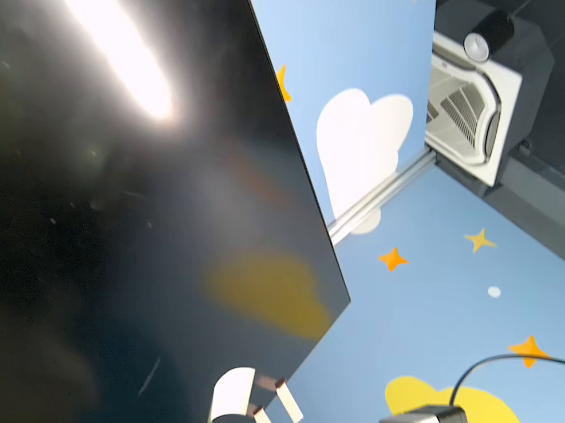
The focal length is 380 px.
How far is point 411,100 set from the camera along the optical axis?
2.712 feet

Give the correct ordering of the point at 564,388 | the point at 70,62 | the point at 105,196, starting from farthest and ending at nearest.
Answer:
the point at 564,388 → the point at 105,196 → the point at 70,62

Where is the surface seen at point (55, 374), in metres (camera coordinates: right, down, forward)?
(-0.152, 0.100, 0.223)

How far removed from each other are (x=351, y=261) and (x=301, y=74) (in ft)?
1.490

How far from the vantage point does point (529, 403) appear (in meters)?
0.720

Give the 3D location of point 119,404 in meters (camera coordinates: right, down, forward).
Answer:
(-0.137, 0.152, 0.287)

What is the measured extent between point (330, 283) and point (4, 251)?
39.9 centimetres

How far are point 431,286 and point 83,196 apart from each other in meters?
0.800

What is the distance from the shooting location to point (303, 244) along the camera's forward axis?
40.5 centimetres

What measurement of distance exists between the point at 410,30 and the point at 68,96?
643 millimetres

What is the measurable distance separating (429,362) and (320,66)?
21.99 inches

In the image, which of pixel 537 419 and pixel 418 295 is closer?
pixel 537 419

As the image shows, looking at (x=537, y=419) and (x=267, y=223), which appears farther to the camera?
(x=537, y=419)

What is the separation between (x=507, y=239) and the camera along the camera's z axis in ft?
2.865

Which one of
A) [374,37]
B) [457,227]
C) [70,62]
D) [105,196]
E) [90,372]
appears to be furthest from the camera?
[457,227]

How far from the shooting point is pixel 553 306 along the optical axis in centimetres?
79.3

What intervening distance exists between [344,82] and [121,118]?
1.742 ft

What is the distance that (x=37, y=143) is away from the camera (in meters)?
0.168

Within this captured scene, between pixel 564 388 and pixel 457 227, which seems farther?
pixel 457 227

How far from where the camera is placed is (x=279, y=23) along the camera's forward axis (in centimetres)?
54.4

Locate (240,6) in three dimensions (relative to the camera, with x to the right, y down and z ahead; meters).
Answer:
(-0.025, -0.099, 0.226)

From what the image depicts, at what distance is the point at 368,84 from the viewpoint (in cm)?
71.6

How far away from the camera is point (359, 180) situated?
87.6 centimetres
